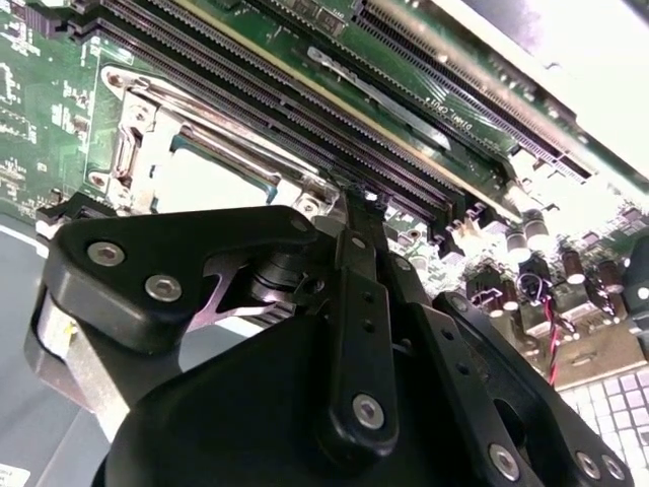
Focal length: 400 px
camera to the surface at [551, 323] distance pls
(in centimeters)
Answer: 15.4 centimeters
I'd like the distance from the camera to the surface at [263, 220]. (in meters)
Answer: 0.108 meters
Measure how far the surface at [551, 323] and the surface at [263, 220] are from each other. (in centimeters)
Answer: 12.0 centimeters
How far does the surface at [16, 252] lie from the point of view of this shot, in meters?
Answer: 0.205 meters
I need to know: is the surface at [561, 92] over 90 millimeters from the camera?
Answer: no
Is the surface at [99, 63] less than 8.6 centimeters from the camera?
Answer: no
